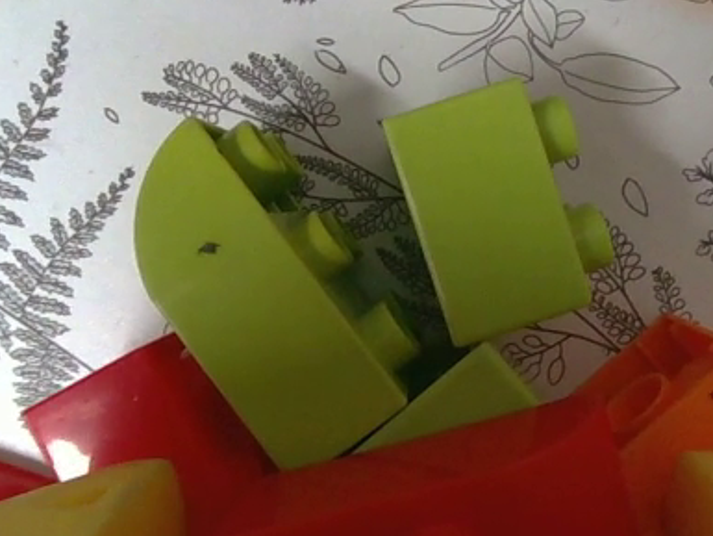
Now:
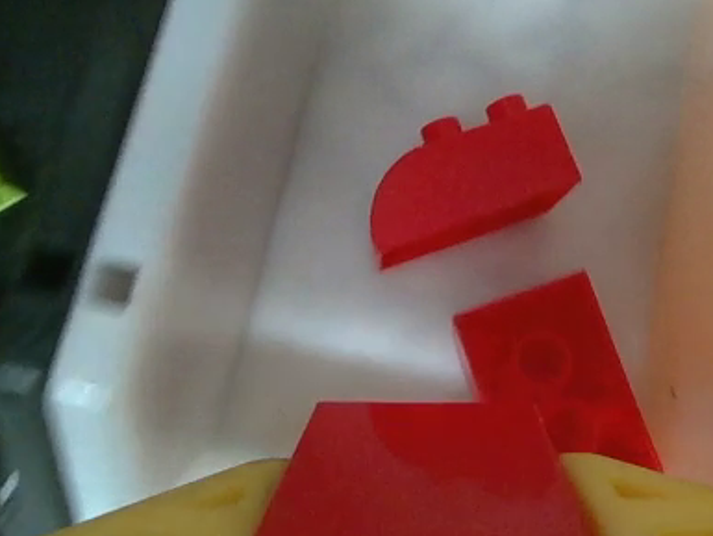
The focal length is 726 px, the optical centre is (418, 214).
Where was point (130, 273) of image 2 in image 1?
out of view
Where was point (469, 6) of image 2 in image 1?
out of view
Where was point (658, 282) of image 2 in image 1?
out of view
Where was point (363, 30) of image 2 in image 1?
out of view
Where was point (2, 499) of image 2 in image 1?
out of view
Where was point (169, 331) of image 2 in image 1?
out of view
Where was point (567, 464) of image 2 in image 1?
on the gripper
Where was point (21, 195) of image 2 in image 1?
out of view
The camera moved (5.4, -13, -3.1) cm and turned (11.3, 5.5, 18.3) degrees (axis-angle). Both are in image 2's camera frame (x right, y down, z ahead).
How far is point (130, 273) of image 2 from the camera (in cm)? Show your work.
In image 1: out of view, so can't triangulate
Depth ~ 10.3 cm
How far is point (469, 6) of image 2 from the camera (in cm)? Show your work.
In image 1: out of view, so can't triangulate
Depth ~ 19.7 cm
